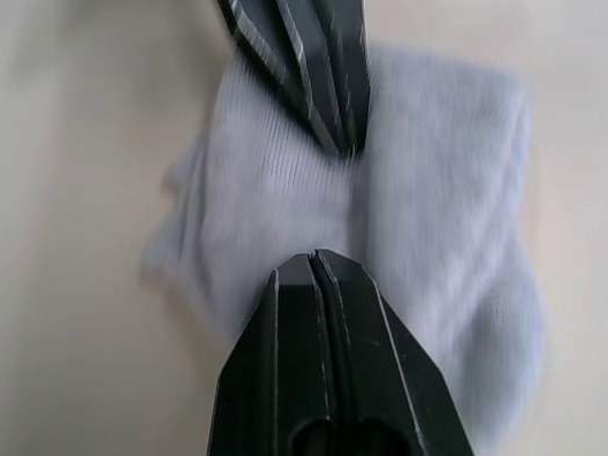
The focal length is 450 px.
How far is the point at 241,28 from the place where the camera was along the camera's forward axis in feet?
0.367

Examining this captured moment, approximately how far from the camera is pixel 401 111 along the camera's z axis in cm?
11.4

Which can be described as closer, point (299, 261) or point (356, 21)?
point (299, 261)

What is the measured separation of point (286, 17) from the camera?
0.367 ft

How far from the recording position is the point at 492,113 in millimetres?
116

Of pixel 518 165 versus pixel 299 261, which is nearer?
pixel 299 261

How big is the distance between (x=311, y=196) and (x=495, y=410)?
0.060 meters

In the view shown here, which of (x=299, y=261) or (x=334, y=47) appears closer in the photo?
(x=299, y=261)

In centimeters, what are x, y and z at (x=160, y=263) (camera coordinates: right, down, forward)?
(-3.8, 0.9, 11.8)

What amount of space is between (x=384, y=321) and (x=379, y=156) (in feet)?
0.171

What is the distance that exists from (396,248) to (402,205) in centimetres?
1.1

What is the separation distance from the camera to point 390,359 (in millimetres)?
63

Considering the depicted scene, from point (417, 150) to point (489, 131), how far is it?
0.77 inches

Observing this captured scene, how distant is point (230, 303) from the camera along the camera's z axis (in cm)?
9.6

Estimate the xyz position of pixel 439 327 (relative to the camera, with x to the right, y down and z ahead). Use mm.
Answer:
(27, 20, 93)

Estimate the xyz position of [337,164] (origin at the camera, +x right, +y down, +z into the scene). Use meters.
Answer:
(0.008, -0.016, 0.112)

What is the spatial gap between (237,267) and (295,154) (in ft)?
0.104

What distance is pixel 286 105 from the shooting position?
114 millimetres

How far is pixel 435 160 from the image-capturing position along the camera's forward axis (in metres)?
0.108

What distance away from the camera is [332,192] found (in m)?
0.110

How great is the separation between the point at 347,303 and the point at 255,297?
0.031m
